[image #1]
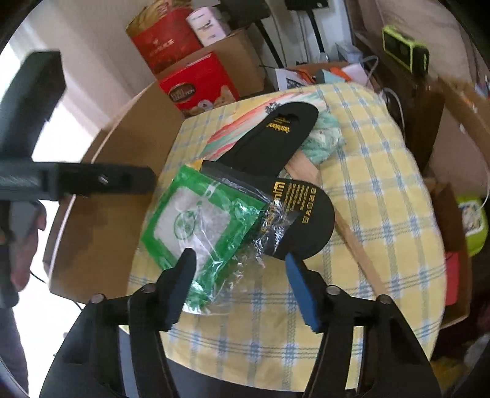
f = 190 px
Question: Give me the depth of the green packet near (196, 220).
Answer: ~188 millimetres

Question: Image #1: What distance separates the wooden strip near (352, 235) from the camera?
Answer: ~133 millimetres

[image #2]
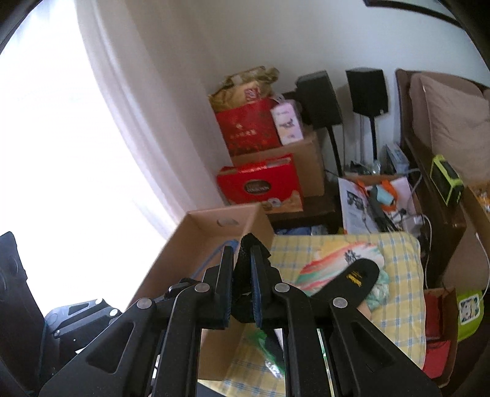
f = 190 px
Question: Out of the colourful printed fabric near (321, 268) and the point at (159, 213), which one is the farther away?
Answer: The point at (159, 213)

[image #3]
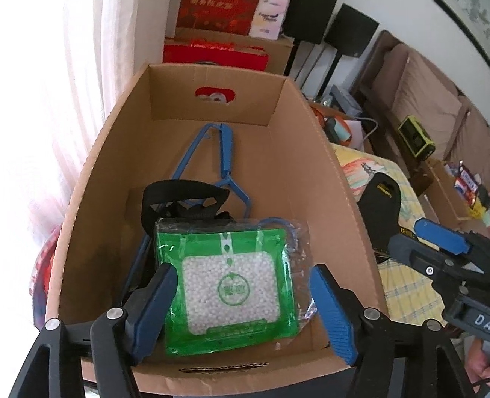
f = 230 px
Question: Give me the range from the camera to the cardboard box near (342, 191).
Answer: ~204 millimetres

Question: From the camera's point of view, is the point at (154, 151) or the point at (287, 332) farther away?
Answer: The point at (154, 151)

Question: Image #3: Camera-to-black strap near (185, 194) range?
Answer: ~237 millimetres

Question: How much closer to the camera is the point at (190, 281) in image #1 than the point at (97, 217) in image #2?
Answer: 337 millimetres

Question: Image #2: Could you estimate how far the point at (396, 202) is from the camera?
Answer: ~564 millimetres

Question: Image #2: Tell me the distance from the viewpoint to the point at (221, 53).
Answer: ~769 millimetres

